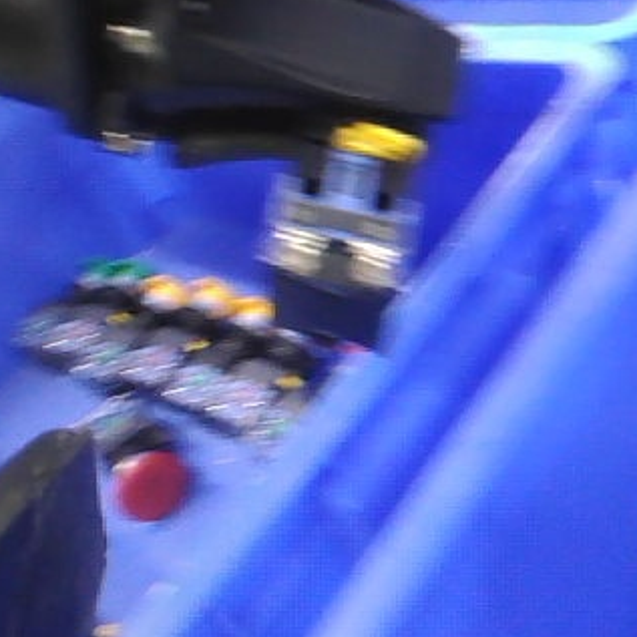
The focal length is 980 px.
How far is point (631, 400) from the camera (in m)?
0.281
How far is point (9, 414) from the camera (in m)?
0.608
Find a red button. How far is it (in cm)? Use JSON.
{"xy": [151, 483], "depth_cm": 49.2}
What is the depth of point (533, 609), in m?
0.254
